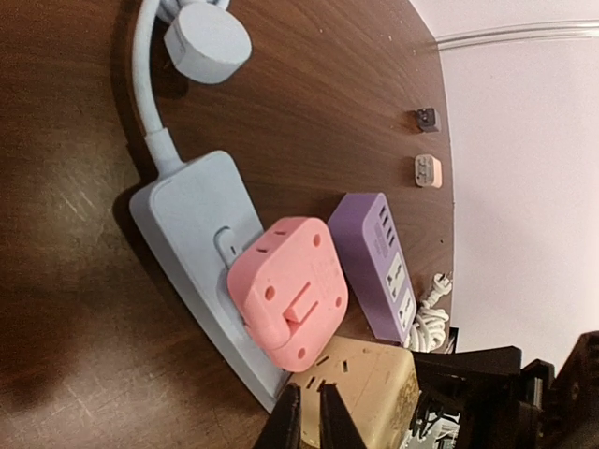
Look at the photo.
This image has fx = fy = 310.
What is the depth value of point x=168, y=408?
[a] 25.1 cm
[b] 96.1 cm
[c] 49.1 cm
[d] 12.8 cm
[d] 12.8 cm
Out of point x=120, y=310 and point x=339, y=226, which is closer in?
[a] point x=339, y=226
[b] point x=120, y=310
[b] point x=120, y=310
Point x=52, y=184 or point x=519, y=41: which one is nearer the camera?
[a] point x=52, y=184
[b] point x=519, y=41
[a] point x=52, y=184
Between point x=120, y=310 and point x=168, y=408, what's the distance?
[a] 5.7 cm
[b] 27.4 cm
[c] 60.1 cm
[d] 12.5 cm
[a] 5.7 cm
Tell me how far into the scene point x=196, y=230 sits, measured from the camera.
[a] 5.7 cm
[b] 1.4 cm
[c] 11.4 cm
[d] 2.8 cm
[c] 11.4 cm
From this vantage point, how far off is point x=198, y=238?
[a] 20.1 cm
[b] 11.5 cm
[b] 11.5 cm
